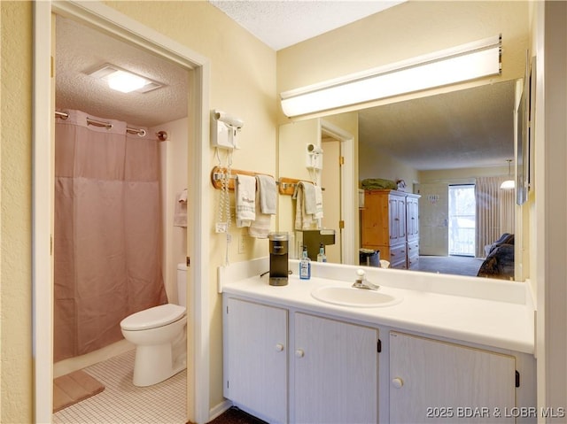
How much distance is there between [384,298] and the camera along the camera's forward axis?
1.61m

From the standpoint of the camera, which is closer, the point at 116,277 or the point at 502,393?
the point at 502,393

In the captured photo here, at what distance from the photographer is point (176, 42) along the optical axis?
1.57m

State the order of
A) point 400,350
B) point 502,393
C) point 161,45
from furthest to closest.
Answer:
1. point 161,45
2. point 400,350
3. point 502,393

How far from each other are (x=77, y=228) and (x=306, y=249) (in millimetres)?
1837

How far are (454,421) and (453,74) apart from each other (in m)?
1.55

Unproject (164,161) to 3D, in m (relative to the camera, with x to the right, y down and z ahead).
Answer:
(-1.23, -0.52, 3.18)

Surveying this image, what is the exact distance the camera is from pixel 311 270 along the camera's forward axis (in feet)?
6.75

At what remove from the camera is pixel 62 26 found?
1.56 m

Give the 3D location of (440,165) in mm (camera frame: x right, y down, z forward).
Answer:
(878, -262, 1726)

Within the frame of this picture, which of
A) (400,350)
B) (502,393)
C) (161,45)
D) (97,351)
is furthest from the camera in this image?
(97,351)

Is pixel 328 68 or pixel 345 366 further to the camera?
pixel 328 68

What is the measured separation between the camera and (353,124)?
1977 mm

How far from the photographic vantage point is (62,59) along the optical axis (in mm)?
1863

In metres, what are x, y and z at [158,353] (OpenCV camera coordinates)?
(-0.90, 1.02, 2.22)

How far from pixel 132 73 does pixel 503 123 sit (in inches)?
87.5

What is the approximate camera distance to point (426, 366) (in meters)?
1.18

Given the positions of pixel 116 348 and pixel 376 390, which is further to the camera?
pixel 116 348

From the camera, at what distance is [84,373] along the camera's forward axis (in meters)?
2.34

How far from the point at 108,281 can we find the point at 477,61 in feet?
9.94

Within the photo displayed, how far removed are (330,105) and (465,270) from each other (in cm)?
123

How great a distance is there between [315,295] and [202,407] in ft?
2.97

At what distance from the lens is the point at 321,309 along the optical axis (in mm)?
1421
